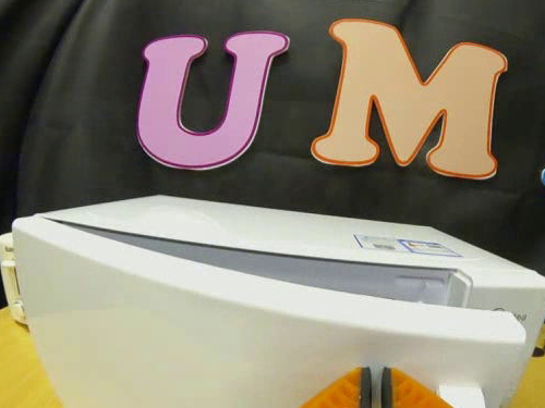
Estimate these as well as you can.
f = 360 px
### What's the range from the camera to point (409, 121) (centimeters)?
52.1 centimeters.

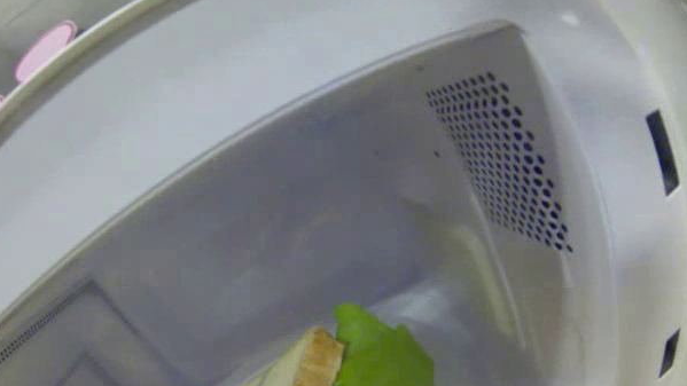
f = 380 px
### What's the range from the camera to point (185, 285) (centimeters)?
28.5 centimeters.

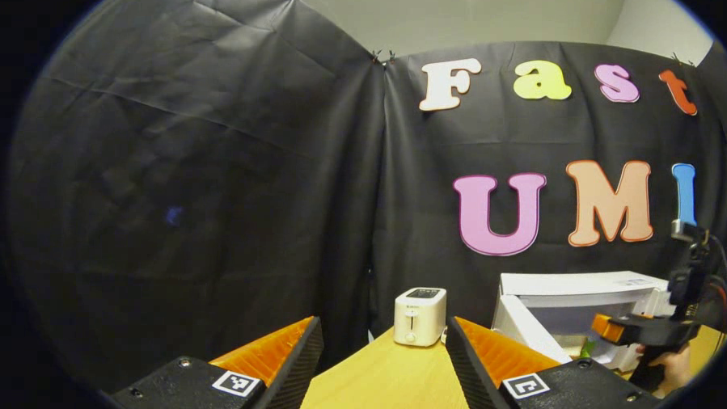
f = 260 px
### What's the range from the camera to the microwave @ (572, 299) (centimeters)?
32.5 centimeters.

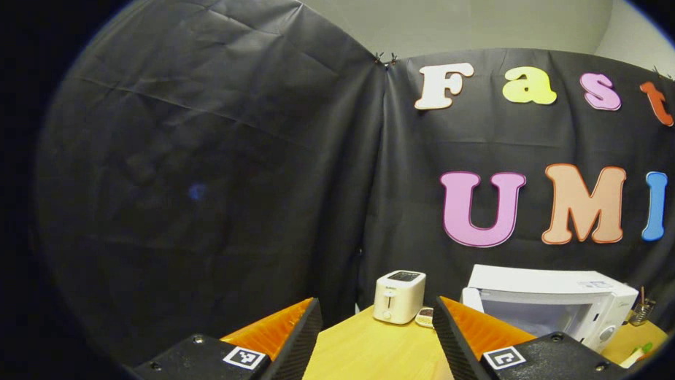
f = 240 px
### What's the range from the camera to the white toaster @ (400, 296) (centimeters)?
59.4 centimeters.

